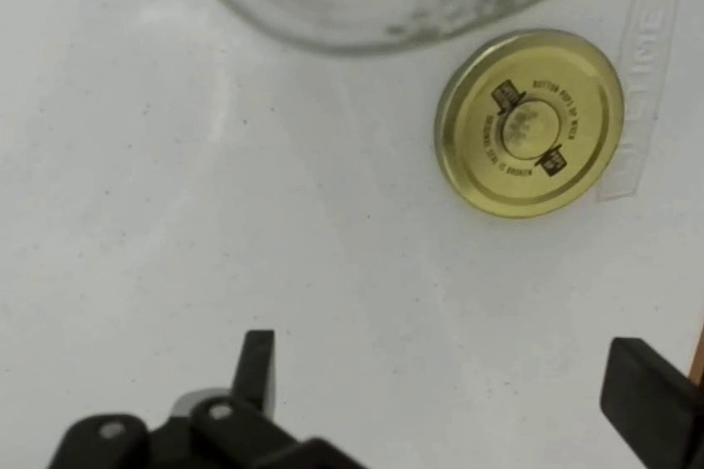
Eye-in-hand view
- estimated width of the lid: 0.067m.
